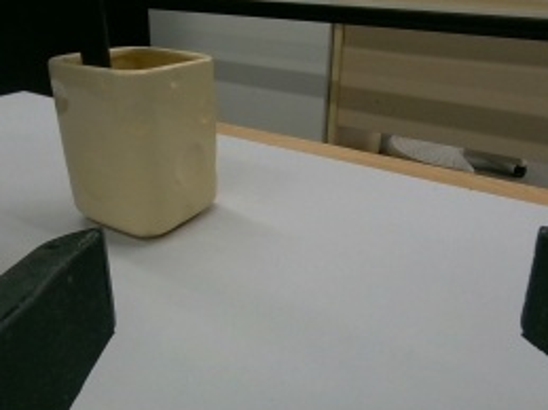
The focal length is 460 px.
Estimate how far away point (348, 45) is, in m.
1.446
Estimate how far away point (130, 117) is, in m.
0.258
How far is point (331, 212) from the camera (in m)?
0.345
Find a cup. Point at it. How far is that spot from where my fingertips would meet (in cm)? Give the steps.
Where the fingertips would meet: pixel (314, 244), depth ≈ 11.2 cm
Cup: pixel (138, 140), depth ≈ 26.6 cm
Ahead = object depth − fingertip depth = 26.6 − 11.2 = 15.4 cm
Right of the fingertips ≈ -8.9 cm
Down from the fingertips ≈ -5.1 cm
Straight-line distance = √(ahead² + right² + down²) = √(15.4² + (-8.9)² + (-5.1)²) = 18.5 cm
